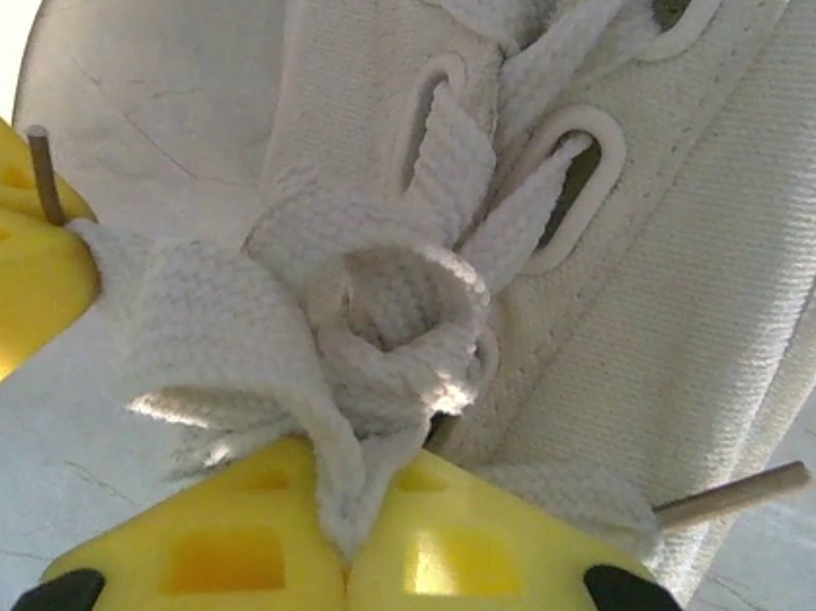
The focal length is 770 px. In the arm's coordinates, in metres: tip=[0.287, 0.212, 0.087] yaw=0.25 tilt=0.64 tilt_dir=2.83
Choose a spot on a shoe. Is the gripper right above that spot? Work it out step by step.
Shoe: at (627, 155)
Spot straight below the gripper: (543, 323)
Error right in the picture ≈ 0.026 m
Error up in the picture ≈ 0.039 m
Picture right, in the arm's axes = (cos(yaw), sin(yaw)) = (cos(0.25), sin(0.25)) = (0.969, 0.247)
Picture up, in the arm's axes = (-sin(yaw), cos(yaw)) = (-0.247, 0.969)
Move = error right × picture right + error up × picture up = 0.026 × (0.969, 0.247) + 0.039 × (-0.247, 0.969) = (0.016, 0.044) m
Target = tip + move = (0.287, 0.212) + (0.016, 0.044) = (0.303, 0.256) m
Length of the move = √(0.016² + 0.044²) = 0.047 m
Lined up (within 0.02 m)? 0.047 ≥ 0.02, so no
